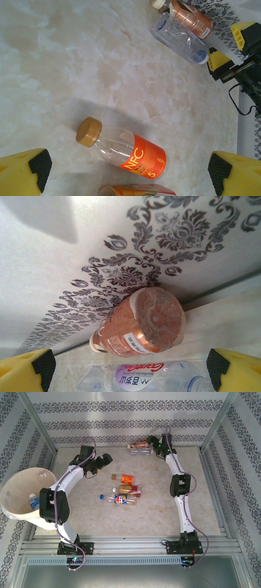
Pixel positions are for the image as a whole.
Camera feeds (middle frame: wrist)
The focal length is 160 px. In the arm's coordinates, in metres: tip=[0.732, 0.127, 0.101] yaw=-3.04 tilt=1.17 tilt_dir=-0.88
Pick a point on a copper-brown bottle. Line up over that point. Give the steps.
Copper-brown bottle: at (143, 323)
Where the gripper would land: (180, 358)
Gap right in the image ~ -0.010 m
Gap up in the image ~ 0.024 m
Image right, in the arm's axes = (cos(yaw), sin(yaw)) = (cos(-3.04), sin(-3.04)) = (-0.995, -0.101)
Image up, in the arm's axes = (-sin(yaw), cos(yaw)) = (0.101, -0.995)
Move = gap right * image right + gap up * image up = -0.010 * (-0.995, -0.101) + 0.024 * (0.101, -0.995) = (0.012, -0.023) m
Target = tip + move = (0.732, 0.127) + (0.012, -0.023) = (0.744, 0.104) m
Length of the move = sqrt(0.012**2 + (-0.023)**2) = 0.026 m
Already lined up (within 0.02 m)? 0.026 >= 0.02, so no
